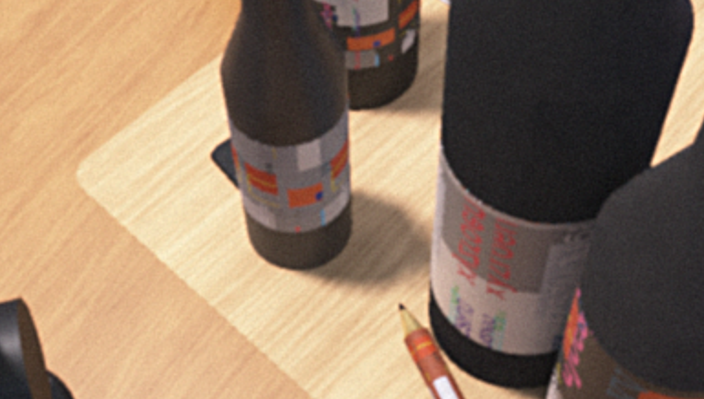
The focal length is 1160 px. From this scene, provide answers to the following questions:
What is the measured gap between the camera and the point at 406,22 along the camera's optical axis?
2.159 ft

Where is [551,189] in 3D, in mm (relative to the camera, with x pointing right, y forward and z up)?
(76, 453, 4)

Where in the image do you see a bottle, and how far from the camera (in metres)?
[551, 97], 0.409 metres

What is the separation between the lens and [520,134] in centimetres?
43.1

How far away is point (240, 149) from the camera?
0.57 metres

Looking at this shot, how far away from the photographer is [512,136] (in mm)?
433

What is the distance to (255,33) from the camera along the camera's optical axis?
0.51 meters

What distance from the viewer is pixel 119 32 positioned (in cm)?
74.5

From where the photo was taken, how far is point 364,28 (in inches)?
25.29

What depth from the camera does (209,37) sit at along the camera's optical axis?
2.430 feet

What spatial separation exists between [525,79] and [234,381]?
0.27 meters

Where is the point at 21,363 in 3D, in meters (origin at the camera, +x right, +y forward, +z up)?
(-0.139, 0.483, -0.069)
